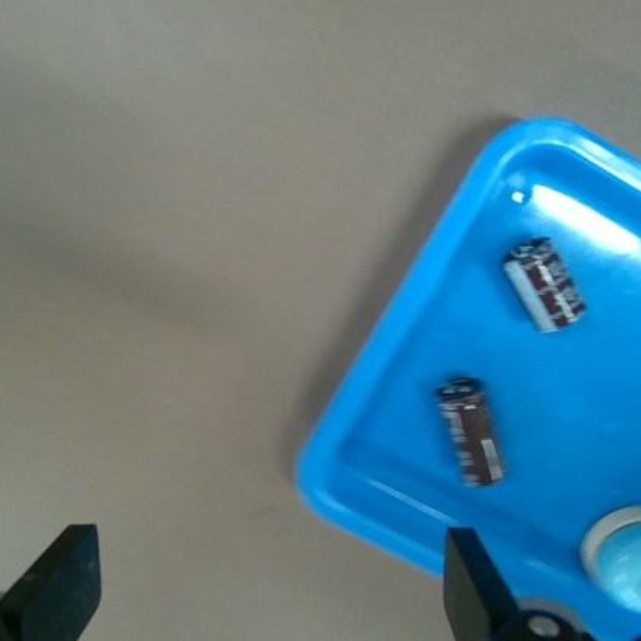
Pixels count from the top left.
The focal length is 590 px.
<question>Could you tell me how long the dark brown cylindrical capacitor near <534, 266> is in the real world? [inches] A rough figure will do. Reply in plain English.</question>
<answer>2 inches or so.</answer>
